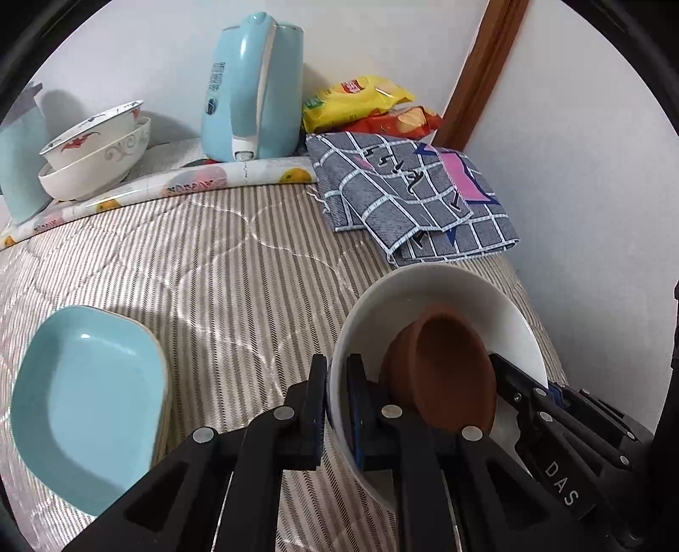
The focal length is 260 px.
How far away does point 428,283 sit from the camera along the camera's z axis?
0.13 m

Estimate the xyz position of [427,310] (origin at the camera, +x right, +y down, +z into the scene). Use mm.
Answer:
(42, 8, 113)

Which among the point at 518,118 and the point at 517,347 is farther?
the point at 518,118

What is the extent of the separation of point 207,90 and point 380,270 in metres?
0.32

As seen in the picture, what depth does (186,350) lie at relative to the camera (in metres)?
0.17

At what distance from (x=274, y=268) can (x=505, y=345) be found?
0.20 m

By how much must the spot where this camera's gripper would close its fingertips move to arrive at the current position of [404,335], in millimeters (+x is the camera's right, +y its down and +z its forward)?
(29, -17, -25)

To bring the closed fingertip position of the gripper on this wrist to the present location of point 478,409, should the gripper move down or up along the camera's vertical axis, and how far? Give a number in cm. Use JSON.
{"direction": "down", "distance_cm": 2.7}

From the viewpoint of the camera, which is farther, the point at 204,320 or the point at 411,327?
the point at 204,320

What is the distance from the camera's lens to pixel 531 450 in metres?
0.07

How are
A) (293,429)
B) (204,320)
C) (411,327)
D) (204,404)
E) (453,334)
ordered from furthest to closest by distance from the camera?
1. (204,320)
2. (204,404)
3. (453,334)
4. (411,327)
5. (293,429)

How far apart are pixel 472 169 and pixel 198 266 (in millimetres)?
399

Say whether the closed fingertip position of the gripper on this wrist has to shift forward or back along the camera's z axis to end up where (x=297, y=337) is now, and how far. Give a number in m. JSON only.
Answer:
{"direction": "forward", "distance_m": 0.070}

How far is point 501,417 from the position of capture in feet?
0.39

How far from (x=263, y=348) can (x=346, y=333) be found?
113mm

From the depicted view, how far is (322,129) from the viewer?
339 millimetres

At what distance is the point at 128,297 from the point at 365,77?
0.46 metres

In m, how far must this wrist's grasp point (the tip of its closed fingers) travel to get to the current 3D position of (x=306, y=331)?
0.08

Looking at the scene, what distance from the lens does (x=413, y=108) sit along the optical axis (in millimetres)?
303

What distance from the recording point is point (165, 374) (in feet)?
0.42

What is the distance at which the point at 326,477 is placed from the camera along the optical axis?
14.5 centimetres

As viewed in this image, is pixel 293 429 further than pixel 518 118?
No

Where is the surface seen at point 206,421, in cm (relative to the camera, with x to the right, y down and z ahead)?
(-8.9, 8.9, 14.8)

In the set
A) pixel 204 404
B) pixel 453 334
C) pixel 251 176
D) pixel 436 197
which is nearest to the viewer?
pixel 453 334

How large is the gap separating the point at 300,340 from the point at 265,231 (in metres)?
0.12

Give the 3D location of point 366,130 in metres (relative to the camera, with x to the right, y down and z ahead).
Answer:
(0.048, -0.246, 0.336)
